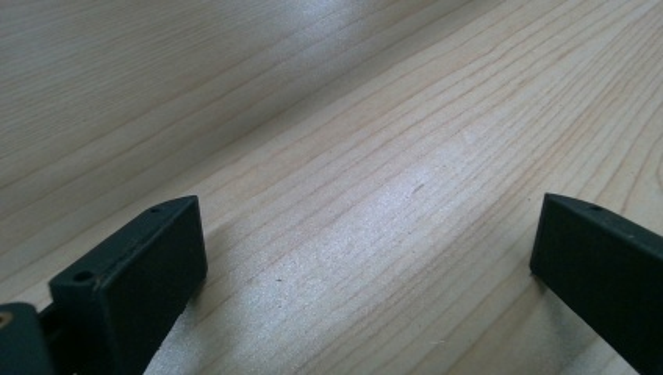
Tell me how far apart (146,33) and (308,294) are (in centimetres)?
17.3

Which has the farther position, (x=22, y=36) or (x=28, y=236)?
(x=22, y=36)

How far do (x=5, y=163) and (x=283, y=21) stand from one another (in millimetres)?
150

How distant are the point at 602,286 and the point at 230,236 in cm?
11.5

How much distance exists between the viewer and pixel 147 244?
0.233 feet

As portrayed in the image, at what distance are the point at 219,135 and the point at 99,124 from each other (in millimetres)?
58

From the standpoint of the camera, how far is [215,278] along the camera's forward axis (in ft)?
0.408

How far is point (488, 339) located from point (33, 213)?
0.597 ft

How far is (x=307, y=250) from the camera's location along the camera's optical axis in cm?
12.9

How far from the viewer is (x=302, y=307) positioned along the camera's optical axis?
0.392ft

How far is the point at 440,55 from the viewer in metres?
0.175

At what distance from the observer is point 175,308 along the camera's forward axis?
0.083m

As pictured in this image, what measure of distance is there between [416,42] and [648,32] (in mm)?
126

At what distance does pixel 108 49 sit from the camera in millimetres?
184

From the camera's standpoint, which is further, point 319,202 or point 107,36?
point 107,36

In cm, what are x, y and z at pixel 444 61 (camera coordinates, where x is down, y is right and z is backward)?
(-6.5, 5.8, -17.3)

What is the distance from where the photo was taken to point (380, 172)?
144 millimetres

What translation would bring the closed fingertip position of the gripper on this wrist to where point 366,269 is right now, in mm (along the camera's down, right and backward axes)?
(23, 3, -12)

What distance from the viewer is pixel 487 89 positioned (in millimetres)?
164

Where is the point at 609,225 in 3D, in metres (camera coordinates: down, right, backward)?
(0.008, 0.060, -0.073)

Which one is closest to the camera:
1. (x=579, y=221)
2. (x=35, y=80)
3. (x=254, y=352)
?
(x=579, y=221)

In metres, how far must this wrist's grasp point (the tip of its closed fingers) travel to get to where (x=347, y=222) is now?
0.021

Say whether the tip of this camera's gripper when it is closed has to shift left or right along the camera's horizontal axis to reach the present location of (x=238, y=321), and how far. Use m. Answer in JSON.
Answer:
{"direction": "left", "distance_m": 0.042}

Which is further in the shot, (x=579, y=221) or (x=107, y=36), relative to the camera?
(x=107, y=36)

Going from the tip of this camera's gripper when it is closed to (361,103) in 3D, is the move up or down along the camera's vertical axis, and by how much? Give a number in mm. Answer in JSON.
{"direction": "up", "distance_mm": 47}

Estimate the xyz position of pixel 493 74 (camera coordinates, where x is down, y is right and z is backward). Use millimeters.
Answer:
(-57, 81, -169)

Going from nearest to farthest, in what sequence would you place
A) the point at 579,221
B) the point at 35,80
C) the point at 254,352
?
the point at 579,221 < the point at 254,352 < the point at 35,80
